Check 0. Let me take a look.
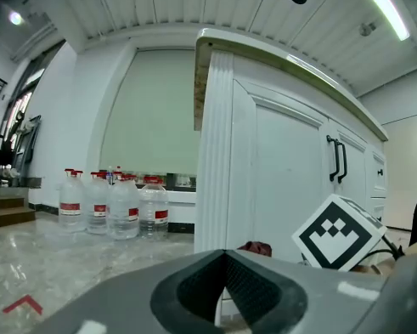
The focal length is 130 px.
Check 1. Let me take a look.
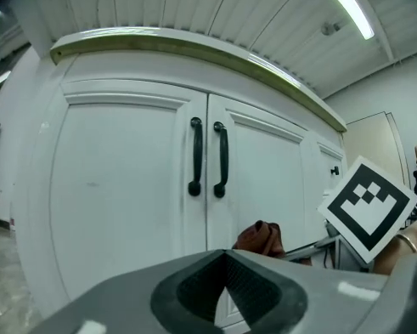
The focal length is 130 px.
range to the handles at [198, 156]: 7in
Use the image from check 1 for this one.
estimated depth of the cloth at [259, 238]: 5in
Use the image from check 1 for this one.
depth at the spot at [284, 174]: 10in
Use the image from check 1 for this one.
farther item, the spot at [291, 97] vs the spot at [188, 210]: the spot at [291, 97]
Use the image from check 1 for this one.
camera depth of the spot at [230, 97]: 10in
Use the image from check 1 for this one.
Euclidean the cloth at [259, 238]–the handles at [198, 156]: 5in
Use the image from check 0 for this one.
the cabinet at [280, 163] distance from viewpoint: 9in
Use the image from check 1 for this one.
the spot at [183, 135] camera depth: 8in
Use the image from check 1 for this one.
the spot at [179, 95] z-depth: 8in
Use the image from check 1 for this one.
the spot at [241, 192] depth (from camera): 8in
